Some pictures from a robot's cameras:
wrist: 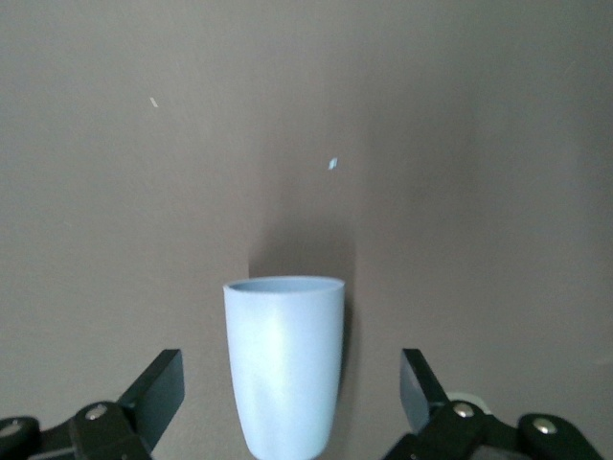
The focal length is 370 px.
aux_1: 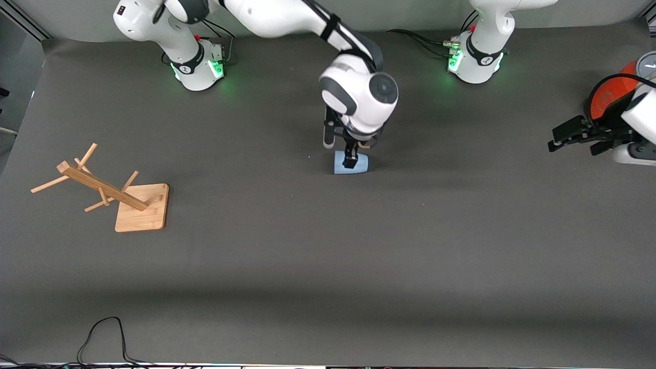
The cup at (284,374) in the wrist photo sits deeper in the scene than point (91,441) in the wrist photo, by 12.2 centimetres.
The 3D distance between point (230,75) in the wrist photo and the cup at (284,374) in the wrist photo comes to 23.4 centimetres.
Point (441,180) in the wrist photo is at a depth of 30.0 centimetres.
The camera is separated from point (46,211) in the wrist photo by 28.4 centimetres.
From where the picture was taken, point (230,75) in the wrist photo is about 30.2 centimetres away.
